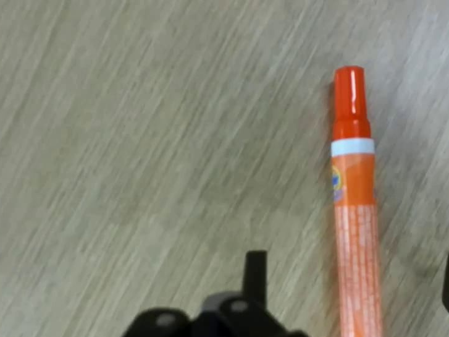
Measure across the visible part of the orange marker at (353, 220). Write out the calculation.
Actual span ≈ 1.5 cm
Endpoints: (335, 221), (377, 219)
Span in the image = √((377 − 335)² + (221 − 219)²) = 42 px
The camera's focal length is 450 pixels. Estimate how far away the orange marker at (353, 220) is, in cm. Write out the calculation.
Distance from the camera = focal length × actual span / span in the image = 450 × 1.5 / 42 = 16.1 cm
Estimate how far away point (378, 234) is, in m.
0.179
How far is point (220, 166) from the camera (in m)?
0.182
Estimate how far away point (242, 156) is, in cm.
18.2
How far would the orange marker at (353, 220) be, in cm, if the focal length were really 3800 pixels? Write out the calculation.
Distance from the camera = focal length × actual span / span in the image = 3800 × 1.5 / 42 = 135.7 cm
